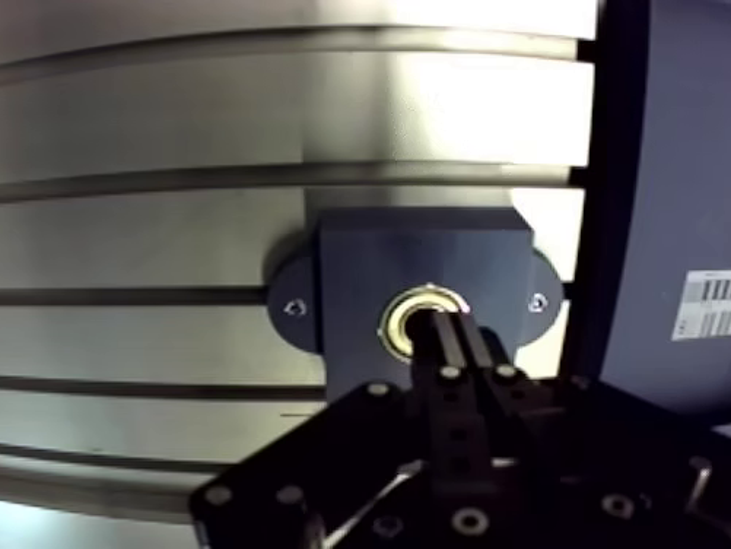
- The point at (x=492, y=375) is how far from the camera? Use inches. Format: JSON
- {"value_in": 5.3}
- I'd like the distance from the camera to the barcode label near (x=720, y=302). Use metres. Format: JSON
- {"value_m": 0.227}
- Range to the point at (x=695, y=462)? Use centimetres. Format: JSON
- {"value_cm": 9.9}
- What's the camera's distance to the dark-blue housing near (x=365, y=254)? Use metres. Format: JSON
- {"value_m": 0.191}
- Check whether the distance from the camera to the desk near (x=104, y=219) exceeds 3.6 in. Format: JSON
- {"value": true}
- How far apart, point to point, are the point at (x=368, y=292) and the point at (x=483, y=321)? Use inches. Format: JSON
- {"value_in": 1.8}
